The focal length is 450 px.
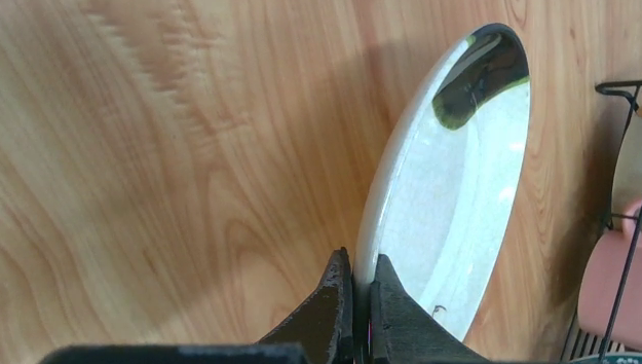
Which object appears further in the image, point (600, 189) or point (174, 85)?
point (600, 189)

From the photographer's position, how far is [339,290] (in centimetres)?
10.8

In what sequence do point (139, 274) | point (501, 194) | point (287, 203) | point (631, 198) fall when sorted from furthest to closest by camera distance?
point (631, 198), point (501, 194), point (287, 203), point (139, 274)

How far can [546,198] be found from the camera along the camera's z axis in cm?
30.7

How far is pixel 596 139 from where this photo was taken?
345mm

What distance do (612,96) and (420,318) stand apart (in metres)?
0.36

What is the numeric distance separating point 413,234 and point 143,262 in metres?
0.10

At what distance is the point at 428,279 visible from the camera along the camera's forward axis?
19.8cm

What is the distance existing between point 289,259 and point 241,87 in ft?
0.22

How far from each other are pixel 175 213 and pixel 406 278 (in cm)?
9.3

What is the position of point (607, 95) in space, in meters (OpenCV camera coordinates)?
(0.237, -0.073, 0.348)

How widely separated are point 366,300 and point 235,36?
3.86 inches

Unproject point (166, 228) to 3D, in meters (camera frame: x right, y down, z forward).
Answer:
(-0.049, 0.015, 0.148)

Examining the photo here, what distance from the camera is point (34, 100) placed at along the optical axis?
4.90 inches

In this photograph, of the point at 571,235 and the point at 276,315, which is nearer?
the point at 276,315

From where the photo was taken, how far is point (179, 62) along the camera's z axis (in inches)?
5.70

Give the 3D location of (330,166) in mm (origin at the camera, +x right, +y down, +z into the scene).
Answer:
(4, -6, 185)

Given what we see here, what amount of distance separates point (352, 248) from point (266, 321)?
0.05 meters

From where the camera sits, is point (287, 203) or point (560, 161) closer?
point (287, 203)

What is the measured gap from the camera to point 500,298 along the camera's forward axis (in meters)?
0.29

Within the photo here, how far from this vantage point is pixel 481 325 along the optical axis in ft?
0.90

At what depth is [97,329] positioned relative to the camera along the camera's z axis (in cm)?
13.9

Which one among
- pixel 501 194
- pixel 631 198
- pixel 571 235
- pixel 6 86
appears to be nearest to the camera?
pixel 6 86
